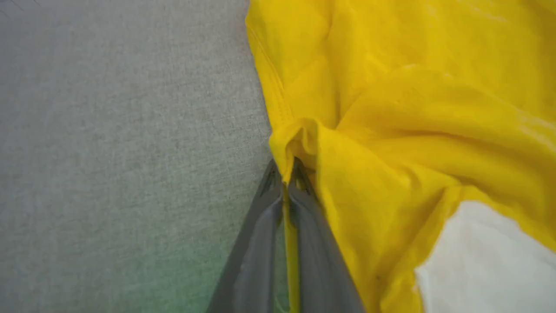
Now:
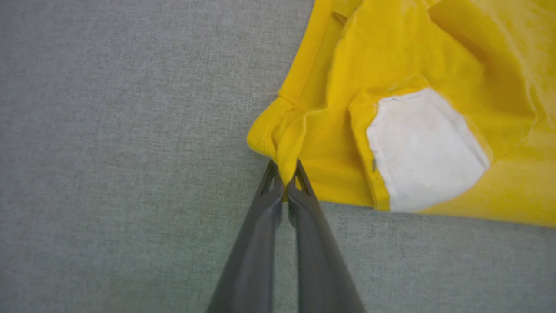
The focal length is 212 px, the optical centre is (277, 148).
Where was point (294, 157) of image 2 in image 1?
moved
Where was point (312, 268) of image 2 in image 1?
on the gripper
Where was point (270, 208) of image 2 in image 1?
on the gripper
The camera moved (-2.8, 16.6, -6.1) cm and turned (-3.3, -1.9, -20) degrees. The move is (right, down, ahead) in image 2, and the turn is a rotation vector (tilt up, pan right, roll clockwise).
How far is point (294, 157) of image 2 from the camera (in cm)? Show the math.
Same point in image 1: it moved, so can't triangulate
Depth by eye ≈ 9.7 cm
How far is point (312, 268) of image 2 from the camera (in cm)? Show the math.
Same point in image 1: it moves with the camera, so can't triangulate
Depth by eye ≈ 5.7 cm
